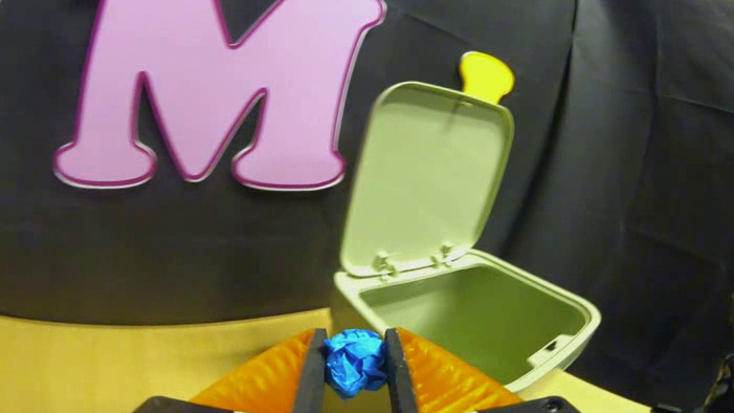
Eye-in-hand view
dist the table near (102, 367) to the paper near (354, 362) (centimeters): 47.8
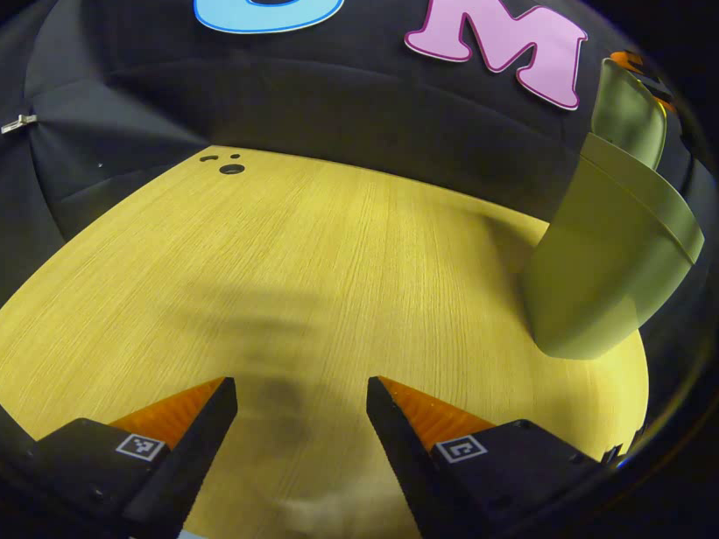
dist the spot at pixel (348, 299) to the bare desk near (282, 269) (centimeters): 9.1
